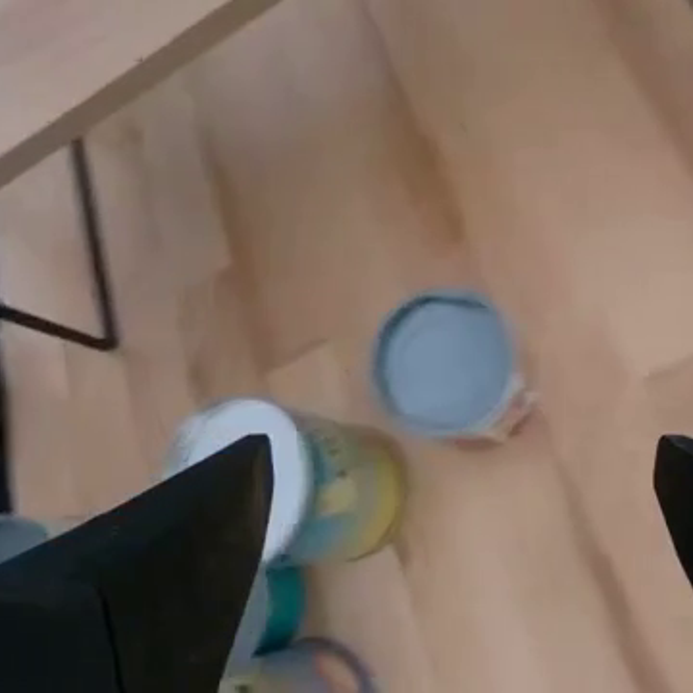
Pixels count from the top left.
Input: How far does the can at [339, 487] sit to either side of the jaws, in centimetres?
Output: Best guess: 4.0 cm to the left.
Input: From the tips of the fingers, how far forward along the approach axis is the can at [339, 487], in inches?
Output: Approximately 4.5 in.
